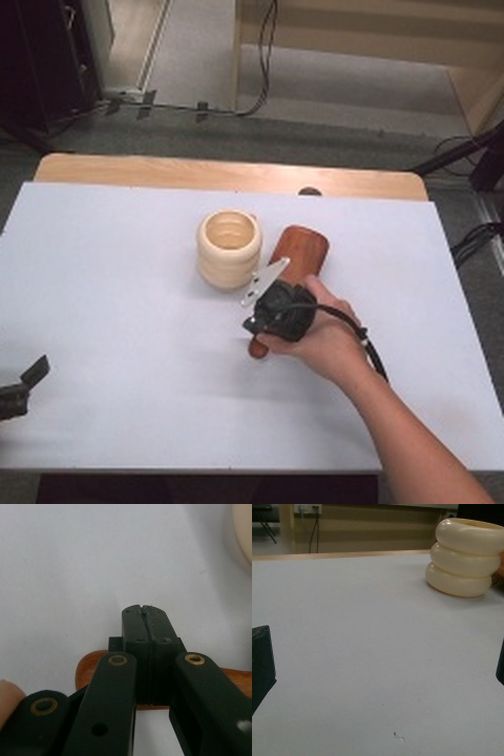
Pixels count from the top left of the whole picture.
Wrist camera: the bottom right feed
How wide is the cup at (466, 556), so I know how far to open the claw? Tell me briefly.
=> The real width of the cup at (466, 556) is roughly 4.0 inches.
